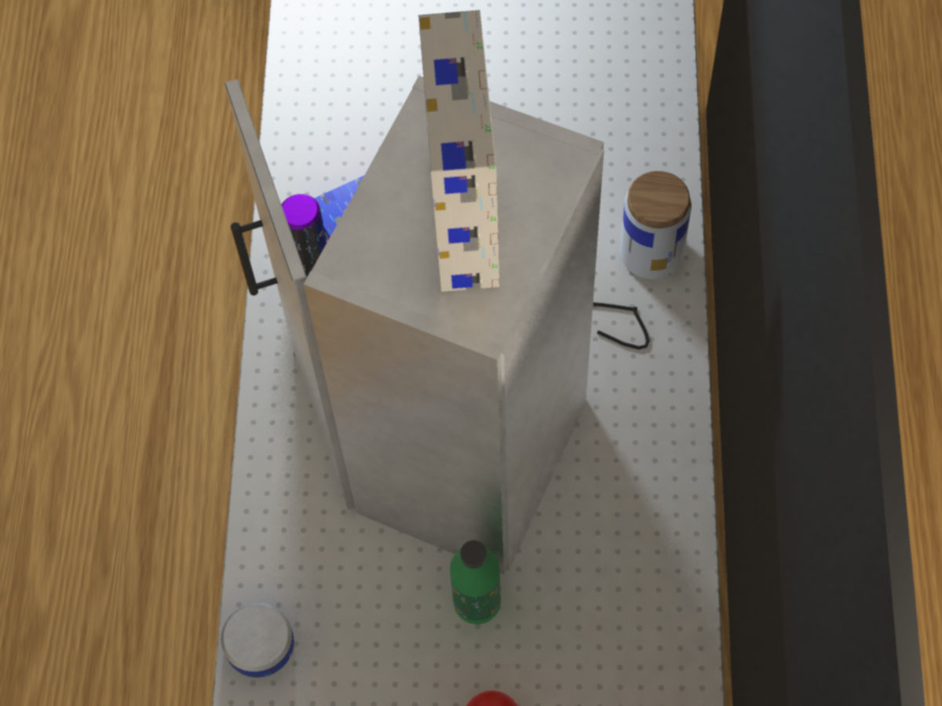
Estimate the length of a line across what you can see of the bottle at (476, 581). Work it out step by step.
Real span ~ 5.5 cm
Edges: (452, 583), (499, 581)
Span in pixels = sqrt((499 - 452)**2 + (583 - 581)**2) = 47 px
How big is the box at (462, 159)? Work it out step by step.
Real span ~ 26.4 cm
Edges: (450, 12), (473, 287)
Span in pixels = sqrt((473 - 450)**2 + (287 - 12)**2) = 276 px
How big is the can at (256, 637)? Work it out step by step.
Real span ~ 8.9 cm
Edges: (241, 607), (273, 672)
Span in pixels = sqrt((273 - 241)**2 + (672 - 607)**2) = 72 px
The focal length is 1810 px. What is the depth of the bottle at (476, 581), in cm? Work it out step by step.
Depth = focal length * real span / span in pixels = 1810 * 5.5 / 47 = 211.8 cm
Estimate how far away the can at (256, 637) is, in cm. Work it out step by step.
Depth = focal length * real span / span in pixels = 1810 * 8.9 / 72 = 223.7 cm
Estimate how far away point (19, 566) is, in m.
2.937
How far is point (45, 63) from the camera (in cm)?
337.6
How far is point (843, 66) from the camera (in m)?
1.841
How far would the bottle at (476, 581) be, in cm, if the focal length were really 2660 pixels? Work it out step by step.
Depth = focal length * real span / span in pixels = 2660 * 5.5 / 47 = 311.3 cm
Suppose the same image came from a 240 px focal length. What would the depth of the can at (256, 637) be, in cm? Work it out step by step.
Depth = focal length * real span / span in pixels = 240 * 8.9 / 72 = 29.7 cm
